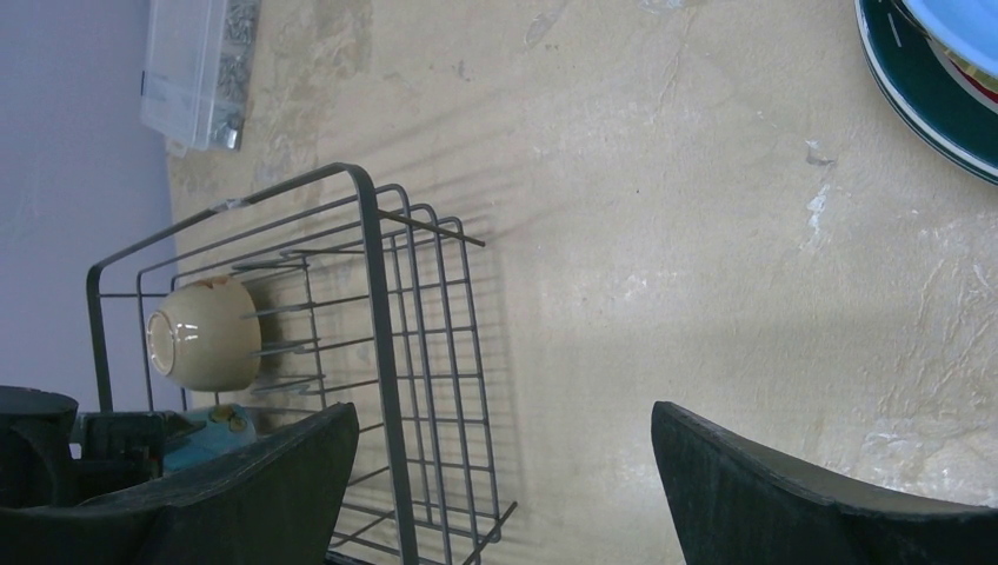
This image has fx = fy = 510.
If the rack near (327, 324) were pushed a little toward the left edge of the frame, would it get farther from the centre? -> yes
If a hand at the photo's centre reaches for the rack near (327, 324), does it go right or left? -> left
